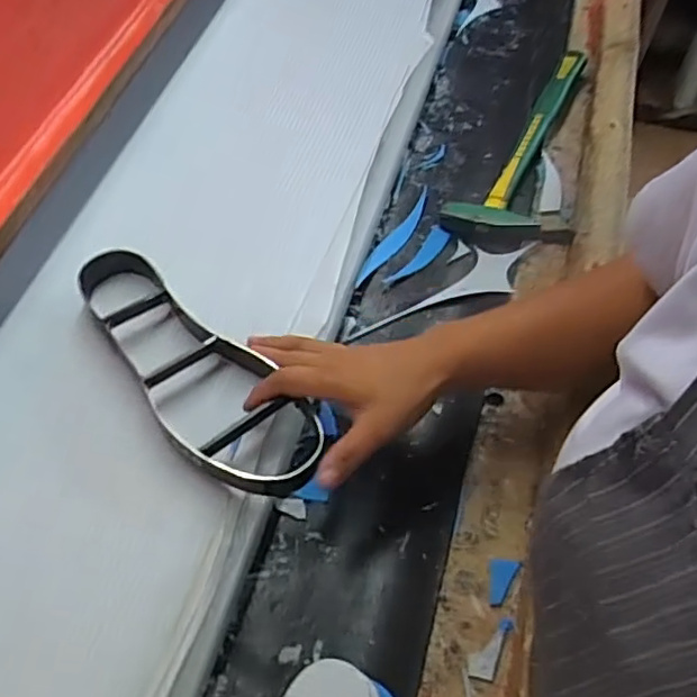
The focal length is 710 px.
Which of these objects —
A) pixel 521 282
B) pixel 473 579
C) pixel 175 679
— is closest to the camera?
pixel 175 679

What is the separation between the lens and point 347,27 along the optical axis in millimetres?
1522

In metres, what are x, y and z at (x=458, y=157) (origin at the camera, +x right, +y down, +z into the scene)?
(0.120, -0.209, 0.776)

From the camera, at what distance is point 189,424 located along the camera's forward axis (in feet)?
1.887

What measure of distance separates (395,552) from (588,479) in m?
0.251

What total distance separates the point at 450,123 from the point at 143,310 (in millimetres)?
426

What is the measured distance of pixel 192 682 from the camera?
0.465 meters

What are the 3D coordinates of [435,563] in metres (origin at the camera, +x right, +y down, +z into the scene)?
(0.064, 0.158, 0.519)

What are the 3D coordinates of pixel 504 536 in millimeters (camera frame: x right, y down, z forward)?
(116, 140, 527)

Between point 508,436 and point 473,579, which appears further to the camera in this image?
point 508,436

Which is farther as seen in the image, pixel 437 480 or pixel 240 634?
pixel 437 480

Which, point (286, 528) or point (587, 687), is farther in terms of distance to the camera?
point (286, 528)

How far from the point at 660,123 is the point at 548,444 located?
184.3 cm

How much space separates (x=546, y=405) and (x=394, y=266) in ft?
0.673

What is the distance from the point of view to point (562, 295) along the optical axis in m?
0.500

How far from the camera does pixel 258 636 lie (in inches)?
19.74

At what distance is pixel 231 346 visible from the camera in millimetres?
555

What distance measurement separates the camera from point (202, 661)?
472 mm

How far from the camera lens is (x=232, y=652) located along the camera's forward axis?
0.495 m

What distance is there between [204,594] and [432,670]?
163 mm

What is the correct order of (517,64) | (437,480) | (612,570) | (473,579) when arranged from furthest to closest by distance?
(517,64) > (437,480) > (473,579) > (612,570)

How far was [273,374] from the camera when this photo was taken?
0.525 metres
